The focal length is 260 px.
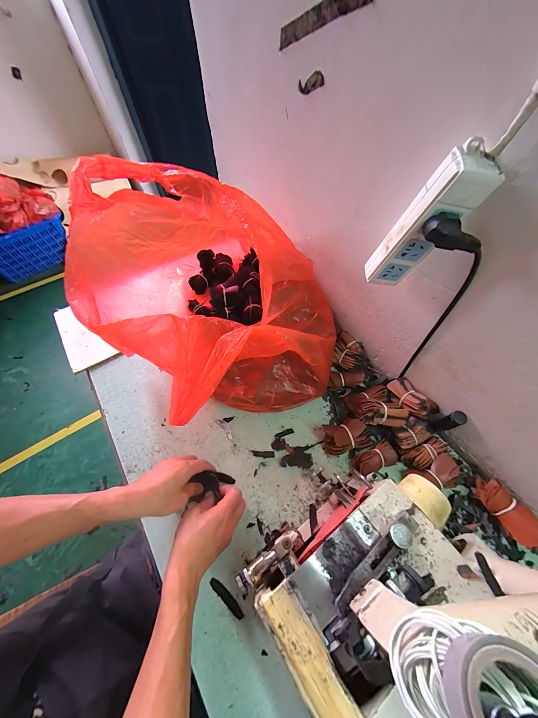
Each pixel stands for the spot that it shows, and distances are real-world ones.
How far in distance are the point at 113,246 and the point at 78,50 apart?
1431 millimetres

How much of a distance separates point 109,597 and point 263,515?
9.18 inches

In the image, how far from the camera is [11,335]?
1.490 meters

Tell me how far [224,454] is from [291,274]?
375 millimetres

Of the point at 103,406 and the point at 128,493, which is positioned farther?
the point at 103,406

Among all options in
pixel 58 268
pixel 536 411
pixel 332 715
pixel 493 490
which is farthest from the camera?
pixel 58 268

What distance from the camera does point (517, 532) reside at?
0.393m

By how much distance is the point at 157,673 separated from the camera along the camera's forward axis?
0.838 ft

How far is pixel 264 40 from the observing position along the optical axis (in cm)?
48.0

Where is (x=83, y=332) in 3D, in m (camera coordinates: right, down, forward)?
(-0.447, -0.065, 0.624)

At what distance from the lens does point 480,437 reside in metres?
0.447

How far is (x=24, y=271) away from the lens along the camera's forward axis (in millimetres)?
1707

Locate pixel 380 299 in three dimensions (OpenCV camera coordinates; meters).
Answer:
(0.207, -0.110, 0.481)

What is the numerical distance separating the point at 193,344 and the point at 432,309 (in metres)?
0.418

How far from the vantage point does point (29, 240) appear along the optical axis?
1574mm

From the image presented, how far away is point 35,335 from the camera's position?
1.510 meters

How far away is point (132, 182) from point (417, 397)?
26.04 inches

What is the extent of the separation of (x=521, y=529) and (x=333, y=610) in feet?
1.107

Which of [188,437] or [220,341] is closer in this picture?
[220,341]

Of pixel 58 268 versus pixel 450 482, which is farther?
pixel 58 268

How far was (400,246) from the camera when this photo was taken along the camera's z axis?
32.8cm

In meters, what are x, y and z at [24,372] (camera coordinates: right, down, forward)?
(-1.284, 0.070, 1.361)

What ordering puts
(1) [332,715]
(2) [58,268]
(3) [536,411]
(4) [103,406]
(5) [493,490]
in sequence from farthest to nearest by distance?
1. (2) [58,268]
2. (4) [103,406]
3. (5) [493,490]
4. (3) [536,411]
5. (1) [332,715]
